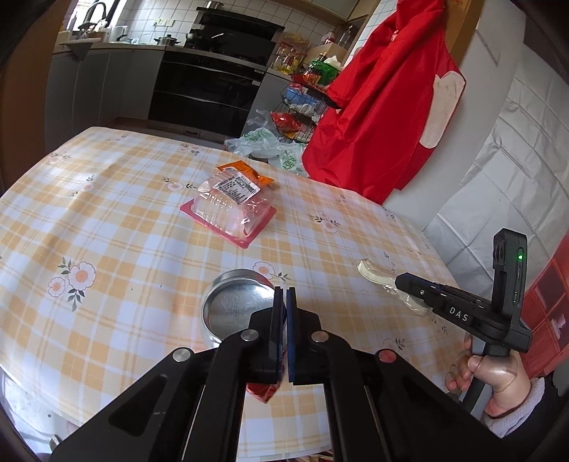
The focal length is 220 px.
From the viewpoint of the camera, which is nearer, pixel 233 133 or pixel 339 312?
pixel 339 312

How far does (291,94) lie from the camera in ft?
3.80

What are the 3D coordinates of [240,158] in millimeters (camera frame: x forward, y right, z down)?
(535, -110, -201)

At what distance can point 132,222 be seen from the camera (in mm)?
254

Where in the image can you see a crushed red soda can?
(235, 313)

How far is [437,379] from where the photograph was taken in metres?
0.25

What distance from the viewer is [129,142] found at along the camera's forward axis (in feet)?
1.29

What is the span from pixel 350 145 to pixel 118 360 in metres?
0.65

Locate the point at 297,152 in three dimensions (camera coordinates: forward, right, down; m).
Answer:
(1.155, 0.082, -0.467)

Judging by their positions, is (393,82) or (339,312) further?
(393,82)

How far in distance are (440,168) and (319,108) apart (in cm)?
86.3

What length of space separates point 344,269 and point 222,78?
1.81 m

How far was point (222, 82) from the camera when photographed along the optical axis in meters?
1.43

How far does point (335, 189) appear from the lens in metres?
0.63

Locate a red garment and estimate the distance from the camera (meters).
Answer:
[373,107], 0.478 meters

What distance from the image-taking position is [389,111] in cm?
47.4

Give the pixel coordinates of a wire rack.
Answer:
(302, 103)

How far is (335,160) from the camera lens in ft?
2.05

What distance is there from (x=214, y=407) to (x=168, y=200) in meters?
0.34

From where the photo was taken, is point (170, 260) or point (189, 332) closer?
point (189, 332)
